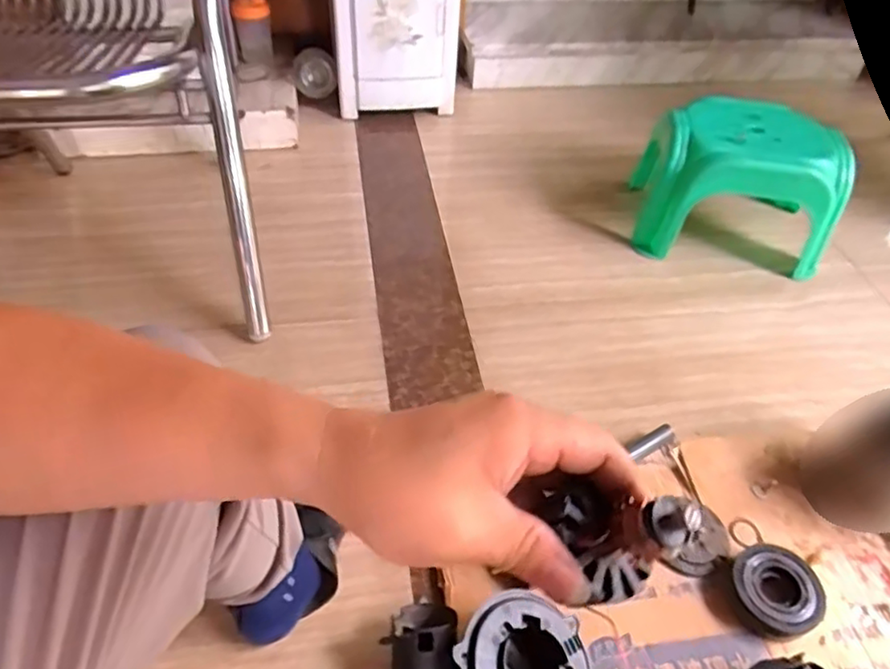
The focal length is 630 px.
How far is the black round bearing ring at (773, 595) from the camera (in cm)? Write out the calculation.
Edges: (734, 588), (823, 589)
Actual size ≈ 10.9 cm
Size in the image = √((823 - 734)² + (589 - 588)²) = 89 px
Depth = focal length · actual size / size in the image = 630 · 10.9 / 89 = 77.2 cm
